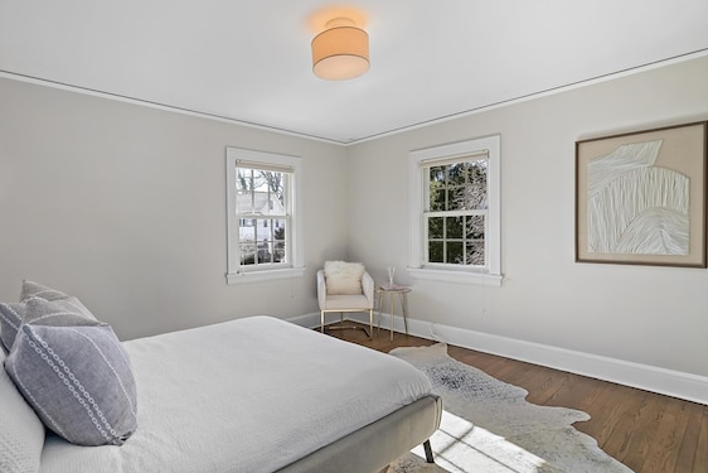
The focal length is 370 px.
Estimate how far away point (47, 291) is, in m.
1.901
